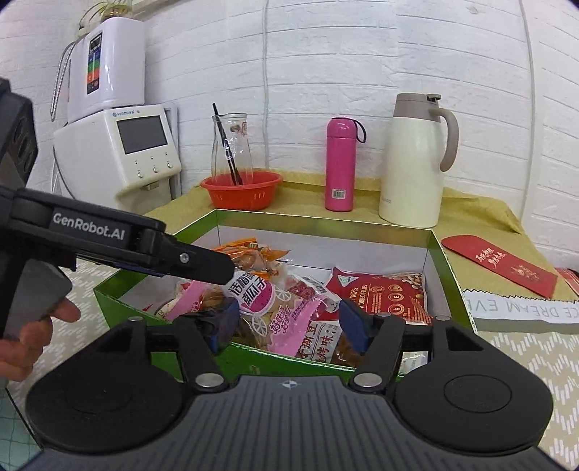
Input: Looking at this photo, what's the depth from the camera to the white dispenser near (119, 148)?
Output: 54.2 cm.
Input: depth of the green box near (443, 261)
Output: 22.1 cm.
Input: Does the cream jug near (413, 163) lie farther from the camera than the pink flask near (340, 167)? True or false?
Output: False.
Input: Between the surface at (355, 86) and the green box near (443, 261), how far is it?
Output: 47.3 cm.
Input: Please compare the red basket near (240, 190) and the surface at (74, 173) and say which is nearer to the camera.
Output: The red basket near (240, 190).
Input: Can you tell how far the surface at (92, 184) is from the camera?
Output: 60.2 cm.
